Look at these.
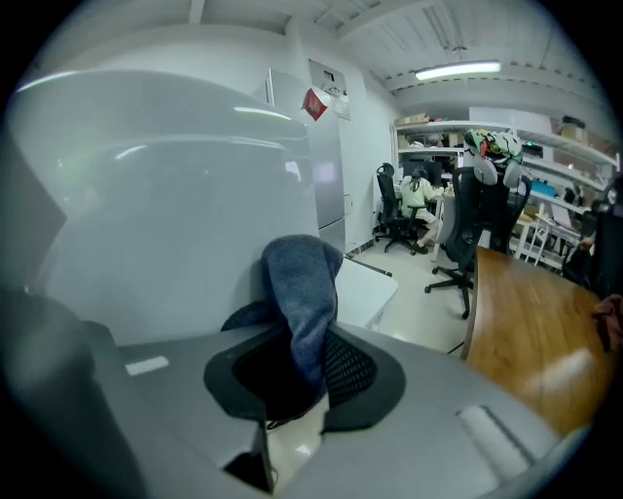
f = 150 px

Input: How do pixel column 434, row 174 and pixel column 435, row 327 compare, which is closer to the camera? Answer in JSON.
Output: {"value": "pixel column 435, row 327"}
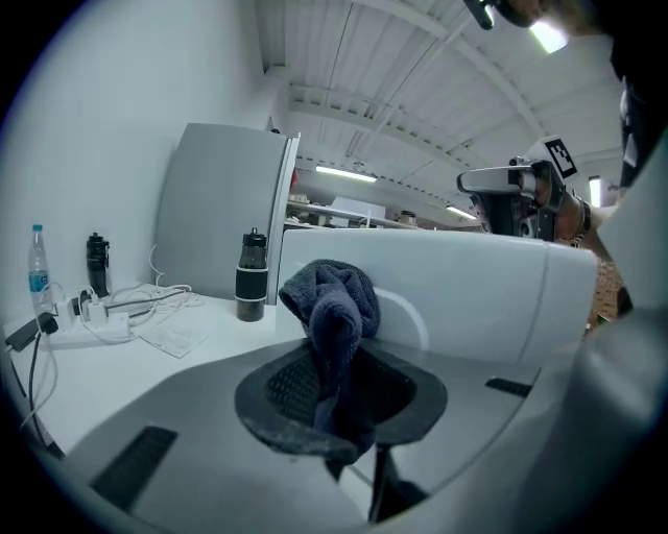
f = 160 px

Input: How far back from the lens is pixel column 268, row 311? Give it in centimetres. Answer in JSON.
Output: {"value_cm": 50}
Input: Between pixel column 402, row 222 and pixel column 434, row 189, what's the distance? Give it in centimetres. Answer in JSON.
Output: {"value_cm": 121}
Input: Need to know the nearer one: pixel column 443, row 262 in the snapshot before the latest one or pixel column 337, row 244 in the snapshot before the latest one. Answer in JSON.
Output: {"value": "pixel column 337, row 244 in the snapshot before the latest one"}
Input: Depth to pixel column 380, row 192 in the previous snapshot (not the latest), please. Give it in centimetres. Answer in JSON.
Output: {"value_cm": 204}
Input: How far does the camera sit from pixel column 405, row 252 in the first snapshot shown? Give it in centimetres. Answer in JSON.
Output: {"value_cm": 176}
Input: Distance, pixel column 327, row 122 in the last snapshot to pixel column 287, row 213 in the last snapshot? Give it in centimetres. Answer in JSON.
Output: {"value_cm": 191}
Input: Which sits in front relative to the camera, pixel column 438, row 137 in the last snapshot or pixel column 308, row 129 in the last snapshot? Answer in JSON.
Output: {"value": "pixel column 438, row 137 in the last snapshot"}
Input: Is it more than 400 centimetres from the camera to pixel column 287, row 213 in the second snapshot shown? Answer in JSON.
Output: {"value": false}
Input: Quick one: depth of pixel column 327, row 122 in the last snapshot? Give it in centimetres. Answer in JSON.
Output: {"value_cm": 193}
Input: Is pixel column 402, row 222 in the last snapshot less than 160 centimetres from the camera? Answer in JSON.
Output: {"value": false}
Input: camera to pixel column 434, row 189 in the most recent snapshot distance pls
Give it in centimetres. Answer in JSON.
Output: {"value_cm": 334}
